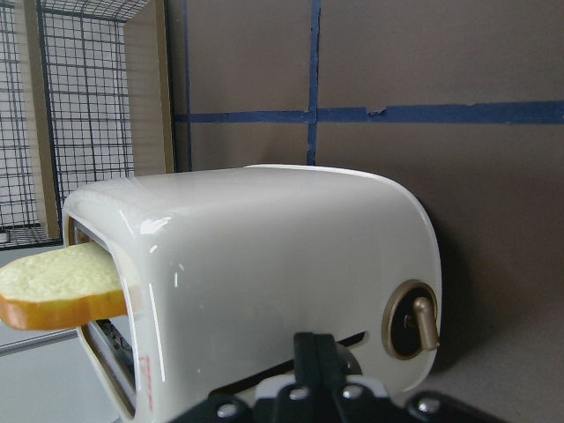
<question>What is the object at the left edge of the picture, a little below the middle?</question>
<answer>A slice of bread</answer>
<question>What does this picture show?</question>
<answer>A robot gripper is near a glossy white toaster with a slice of bread sticking out of it, on a brown surface marked with blue tape.</answer>
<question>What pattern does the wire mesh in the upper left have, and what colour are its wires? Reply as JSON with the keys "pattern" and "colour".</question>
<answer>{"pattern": "grid", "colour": "black"}</answer>
<question>What's the depth to the brown dial @ <411, 321>? I need it in inches. Answer in JSON.</question>
<answer>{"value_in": 8}</answer>
